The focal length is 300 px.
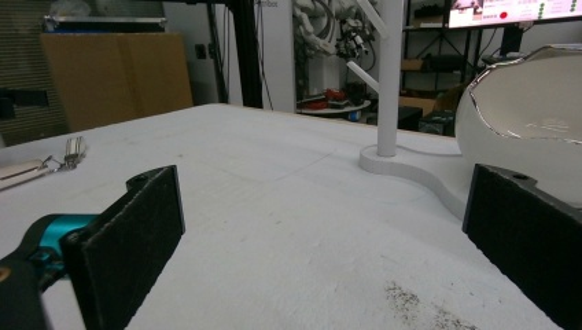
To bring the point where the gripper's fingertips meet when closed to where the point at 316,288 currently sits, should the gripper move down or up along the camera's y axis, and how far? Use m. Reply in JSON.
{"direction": "down", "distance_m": 0.062}

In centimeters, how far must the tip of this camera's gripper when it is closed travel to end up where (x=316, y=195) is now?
16.5

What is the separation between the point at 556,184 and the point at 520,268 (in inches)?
6.50

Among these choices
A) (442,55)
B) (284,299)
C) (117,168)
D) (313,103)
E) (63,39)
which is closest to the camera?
(284,299)

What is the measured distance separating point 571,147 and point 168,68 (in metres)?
2.22

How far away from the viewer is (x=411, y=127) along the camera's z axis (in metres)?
1.69

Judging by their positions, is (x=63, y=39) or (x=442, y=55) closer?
(x=63, y=39)

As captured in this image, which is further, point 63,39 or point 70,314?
point 63,39

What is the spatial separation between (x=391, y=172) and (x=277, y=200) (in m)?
0.12

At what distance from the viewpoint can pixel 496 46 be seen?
240.6 centimetres

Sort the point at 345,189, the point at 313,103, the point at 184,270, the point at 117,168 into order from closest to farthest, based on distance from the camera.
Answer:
1. the point at 184,270
2. the point at 345,189
3. the point at 117,168
4. the point at 313,103

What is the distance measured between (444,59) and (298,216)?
9.388 feet

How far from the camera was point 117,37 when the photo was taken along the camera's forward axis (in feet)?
5.89

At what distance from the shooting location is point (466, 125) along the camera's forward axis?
0.23 metres

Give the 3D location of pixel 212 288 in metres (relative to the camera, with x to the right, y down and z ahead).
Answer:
(-0.047, 0.073, 0.178)

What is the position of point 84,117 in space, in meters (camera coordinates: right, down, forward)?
(-1.282, -0.301, 1.843)

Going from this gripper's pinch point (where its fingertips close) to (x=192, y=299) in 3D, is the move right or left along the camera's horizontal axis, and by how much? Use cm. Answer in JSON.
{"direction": "left", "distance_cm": 6.5}

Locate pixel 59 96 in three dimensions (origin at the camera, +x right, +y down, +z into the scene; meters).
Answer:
(-1.360, -0.406, 1.743)

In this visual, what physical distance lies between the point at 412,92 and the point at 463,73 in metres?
0.42

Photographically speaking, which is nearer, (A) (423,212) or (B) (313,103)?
(A) (423,212)

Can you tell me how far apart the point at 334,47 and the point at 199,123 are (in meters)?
2.67

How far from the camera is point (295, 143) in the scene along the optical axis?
0.42 metres

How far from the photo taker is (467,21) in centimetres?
140.2

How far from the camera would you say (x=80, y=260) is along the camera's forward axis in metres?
0.05

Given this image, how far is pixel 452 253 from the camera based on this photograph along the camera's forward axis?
0.618 feet

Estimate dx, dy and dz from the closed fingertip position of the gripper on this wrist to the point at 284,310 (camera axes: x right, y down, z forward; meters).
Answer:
(-0.012, 0.069, 0.047)

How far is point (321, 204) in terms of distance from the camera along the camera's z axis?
0.854 ft
